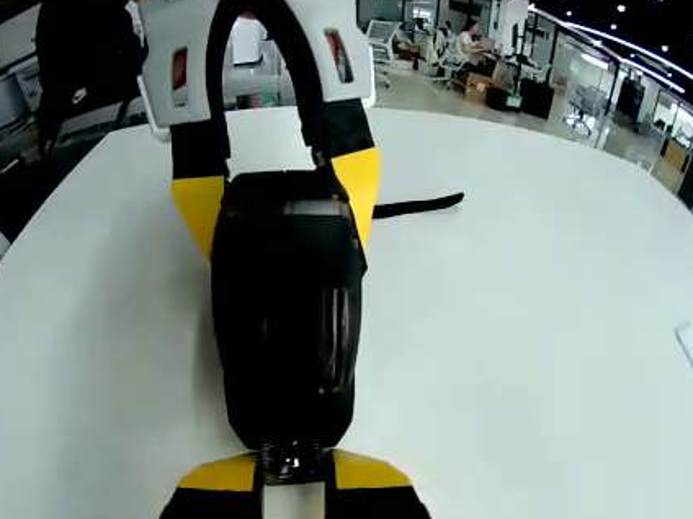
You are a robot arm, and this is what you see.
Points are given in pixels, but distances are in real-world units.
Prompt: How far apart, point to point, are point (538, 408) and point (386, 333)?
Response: Straight line: 90 mm.

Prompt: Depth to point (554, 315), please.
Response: Maybe 193 mm.

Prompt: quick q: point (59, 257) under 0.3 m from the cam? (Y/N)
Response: Y.

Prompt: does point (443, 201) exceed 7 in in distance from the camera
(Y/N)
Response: Y.

